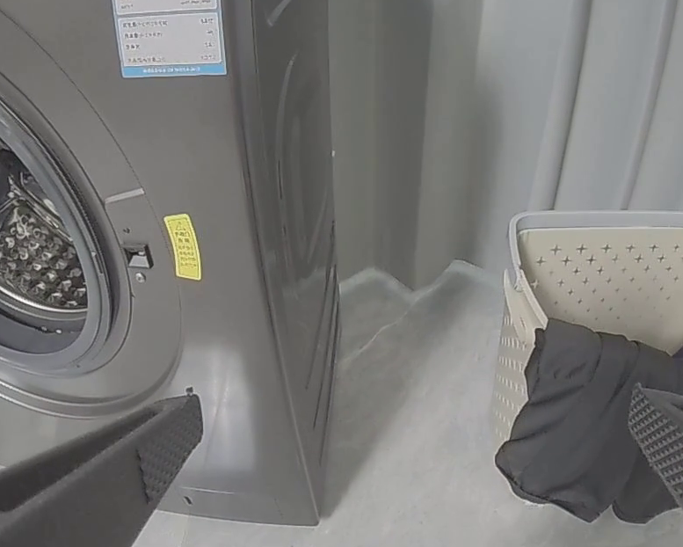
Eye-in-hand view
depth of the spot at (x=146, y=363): 41.8 cm.
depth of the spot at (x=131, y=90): 25.4 cm.
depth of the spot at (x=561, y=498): 44.3 cm.
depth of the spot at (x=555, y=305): 67.1 cm.
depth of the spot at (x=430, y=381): 82.0 cm.
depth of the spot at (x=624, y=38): 65.7 cm.
